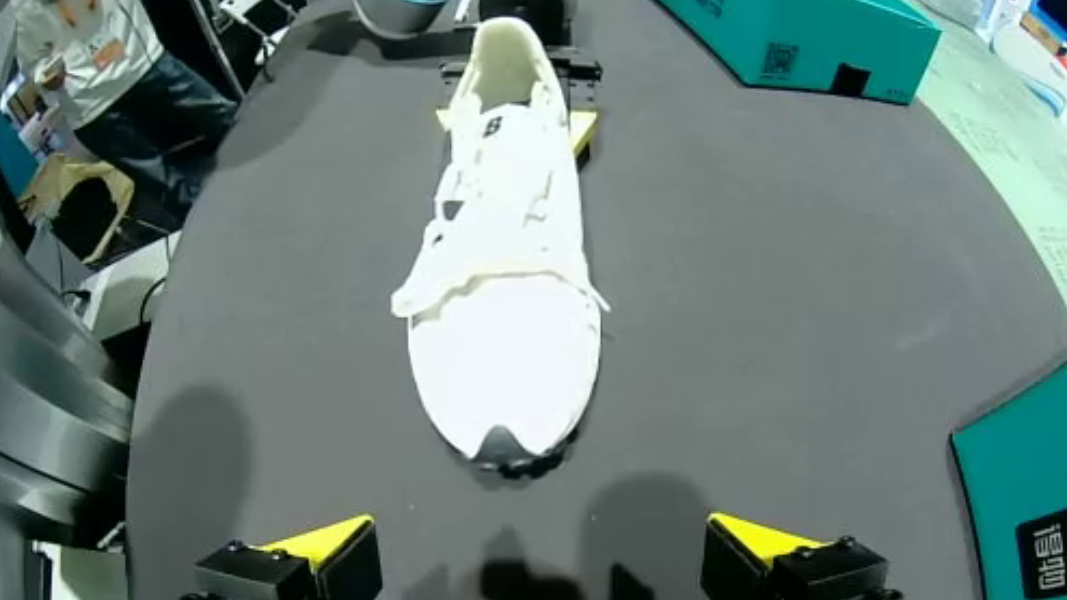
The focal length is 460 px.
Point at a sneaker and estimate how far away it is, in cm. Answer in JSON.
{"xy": [500, 305], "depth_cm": 21.3}
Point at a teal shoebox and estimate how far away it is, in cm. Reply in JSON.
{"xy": [782, 35], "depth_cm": 33.4}
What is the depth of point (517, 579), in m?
0.217
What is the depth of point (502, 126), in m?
0.248
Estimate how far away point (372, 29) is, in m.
0.407
